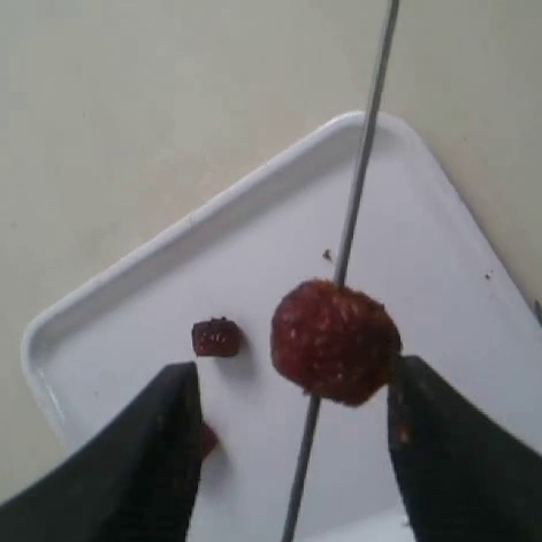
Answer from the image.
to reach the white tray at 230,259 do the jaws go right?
No.
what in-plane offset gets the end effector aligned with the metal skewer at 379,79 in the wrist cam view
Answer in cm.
4.2 cm to the right, 5.4 cm up.
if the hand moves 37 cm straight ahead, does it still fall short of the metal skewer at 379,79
No.
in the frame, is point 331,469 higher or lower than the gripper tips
Lower.
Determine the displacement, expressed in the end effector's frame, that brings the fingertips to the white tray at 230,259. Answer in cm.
2.9 cm to the left, 3.5 cm down, 17.0 cm forward.
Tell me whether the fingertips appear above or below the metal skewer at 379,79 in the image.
Below.
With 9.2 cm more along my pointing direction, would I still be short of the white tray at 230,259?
Yes.
